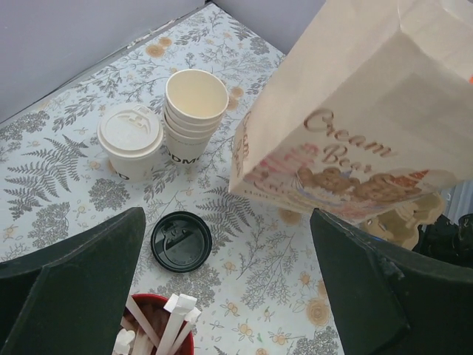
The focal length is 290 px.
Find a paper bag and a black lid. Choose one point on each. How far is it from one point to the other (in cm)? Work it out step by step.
Paper bag: pixel (358, 129), depth: about 25.1 cm
Black lid: pixel (181, 237), depth: about 44.8 cm
Gap in the image plane: about 22.9 cm
Depth gap = 44.8 - 25.1 = 19.7 cm
Total distance = sqrt(gap in the image plane^2 + depth gap^2) = sqrt(22.9^2 + 19.7^2) = 30.2 cm
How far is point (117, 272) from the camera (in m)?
0.114
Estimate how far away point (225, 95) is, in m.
0.413
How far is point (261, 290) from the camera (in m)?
0.462
